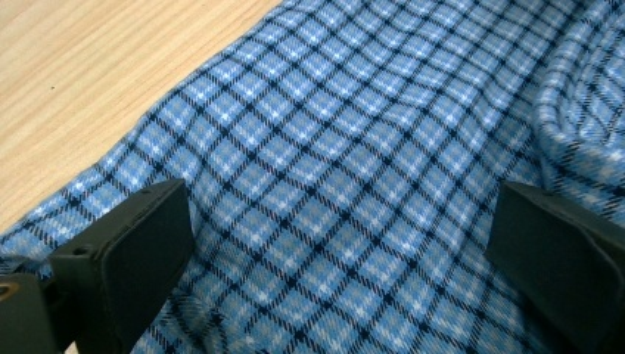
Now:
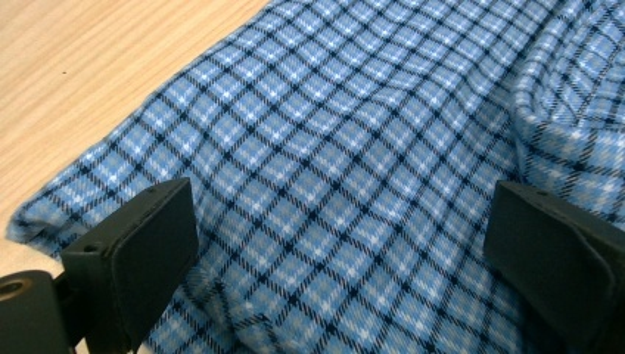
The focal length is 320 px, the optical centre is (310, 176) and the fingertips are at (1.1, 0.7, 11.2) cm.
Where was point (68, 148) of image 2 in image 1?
[55, 170]
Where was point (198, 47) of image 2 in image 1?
[194, 59]
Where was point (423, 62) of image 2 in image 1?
[436, 74]
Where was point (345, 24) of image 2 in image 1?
[351, 34]
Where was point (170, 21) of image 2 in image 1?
[165, 31]
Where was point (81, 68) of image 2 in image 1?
[71, 83]
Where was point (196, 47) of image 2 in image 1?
[193, 59]
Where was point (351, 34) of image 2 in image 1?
[358, 45]
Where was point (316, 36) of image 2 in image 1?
[320, 46]
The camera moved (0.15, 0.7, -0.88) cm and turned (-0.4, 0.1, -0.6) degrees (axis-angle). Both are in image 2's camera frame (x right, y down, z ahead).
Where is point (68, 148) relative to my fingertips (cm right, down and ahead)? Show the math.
Same point in image 1: (55, 170)
Lens distortion: small
Without the rotation = (55, 170) rotated by (0.4, -0.1, 0.6) degrees = (54, 165)
Disparity in y = 165 - 148 = 17 px
Pixels from centre = 165 - 176 = -11 px
Depth = (focal length * move down - pixels from centre * move ahead) / disparity = (320 * 0.7 - (-11) * (-0.88)) / 17 = (224 - 9.68) / 17 = 214.32 / 17 = 12.6 cm
Right of the camera: about -9.7 cm
Down from the camera: about -1.1 cm
From the fingertips = (right, down, depth) - fingertips = (-9.7, -1.1, 12.6) - (1.1, 0.7, 11.2) = (-10.8, -1.8, 1.4) cm
Between the fingers? no
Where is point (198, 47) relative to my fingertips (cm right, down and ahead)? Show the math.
Same point in image 1: (194, 59)
Lens distortion: small
Without the rotation = (194, 59) rotated by (0.4, -0.1, 0.6) degrees = (194, 55)
Disparity in y = 55 - 47 = 8 px, too small to triangulate
Depth: about 14.6 cm
Right of the camera = (x - centre x) * depth / focal length = (198 - 310) * 14.6 / 320 = -5.1 cm
Down from the camera = (y - centre y) * depth / focal length = (47 - 176) * 14.6 / 320 = -5.9 cm
From the fingertips = (right, down, depth) - fingertips = (-5.1, -5.9, 14.6) - (1.1, 0.7, 11.2) = (-6.2, -6.6, 3.4) cm
Between the fingers? no
